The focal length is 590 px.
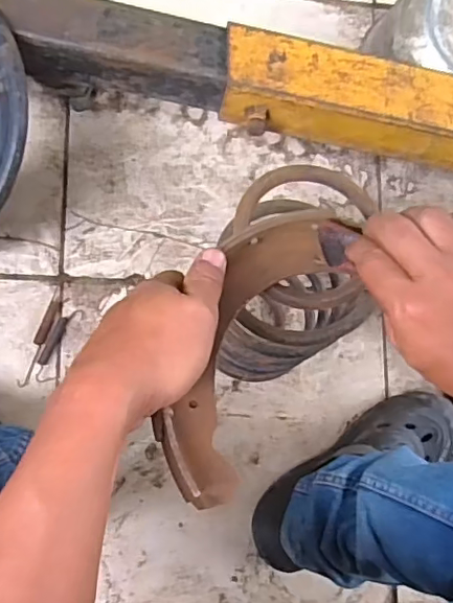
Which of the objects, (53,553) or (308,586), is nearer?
(53,553)

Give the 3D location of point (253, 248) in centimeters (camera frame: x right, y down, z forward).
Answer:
(1.8, -3.5, 39.7)

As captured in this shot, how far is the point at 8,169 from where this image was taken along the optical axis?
567 millimetres

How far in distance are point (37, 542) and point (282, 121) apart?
1.688 ft

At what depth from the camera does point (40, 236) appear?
70.7cm

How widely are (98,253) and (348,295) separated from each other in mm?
386

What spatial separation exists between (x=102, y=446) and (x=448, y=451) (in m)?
0.53

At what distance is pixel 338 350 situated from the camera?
743 millimetres

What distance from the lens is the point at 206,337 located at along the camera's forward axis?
32.4 cm

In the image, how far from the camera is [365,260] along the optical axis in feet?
1.19

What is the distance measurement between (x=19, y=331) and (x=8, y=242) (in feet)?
0.36

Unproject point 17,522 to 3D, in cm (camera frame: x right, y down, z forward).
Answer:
(-9.1, 9.7, 25.0)

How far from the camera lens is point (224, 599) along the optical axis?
0.65 m

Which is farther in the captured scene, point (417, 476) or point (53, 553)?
point (417, 476)

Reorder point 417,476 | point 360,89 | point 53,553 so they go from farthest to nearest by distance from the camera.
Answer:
point 360,89
point 417,476
point 53,553

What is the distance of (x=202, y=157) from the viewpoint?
75.6cm

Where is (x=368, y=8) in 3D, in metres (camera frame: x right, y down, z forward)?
(0.194, -0.398, 0.837)

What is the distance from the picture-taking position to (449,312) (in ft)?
1.09

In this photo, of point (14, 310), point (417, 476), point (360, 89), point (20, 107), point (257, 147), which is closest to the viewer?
point (417, 476)

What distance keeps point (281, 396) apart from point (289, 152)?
1.038ft

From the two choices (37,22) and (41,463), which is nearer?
(41,463)

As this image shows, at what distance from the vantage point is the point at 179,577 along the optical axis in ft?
2.13

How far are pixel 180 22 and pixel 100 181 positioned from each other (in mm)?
208
